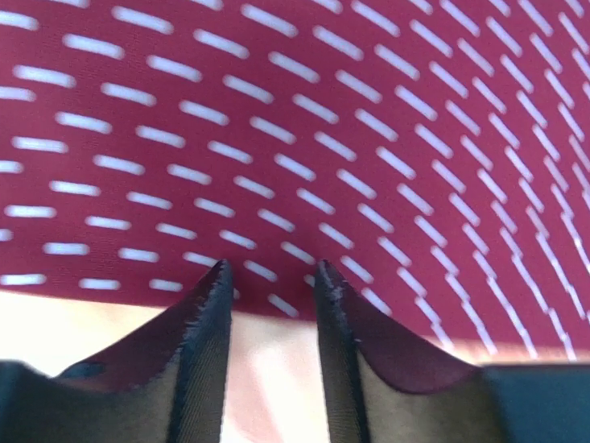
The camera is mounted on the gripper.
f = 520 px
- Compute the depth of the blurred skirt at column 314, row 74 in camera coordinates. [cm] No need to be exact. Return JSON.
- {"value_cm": 15}
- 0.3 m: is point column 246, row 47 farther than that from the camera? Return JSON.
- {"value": false}
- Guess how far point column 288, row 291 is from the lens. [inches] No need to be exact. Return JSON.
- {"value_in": 6}
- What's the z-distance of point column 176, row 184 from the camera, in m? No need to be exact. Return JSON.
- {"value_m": 0.14}
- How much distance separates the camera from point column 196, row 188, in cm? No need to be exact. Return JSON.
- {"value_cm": 14}
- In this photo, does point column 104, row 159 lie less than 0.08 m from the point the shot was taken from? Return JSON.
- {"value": false}
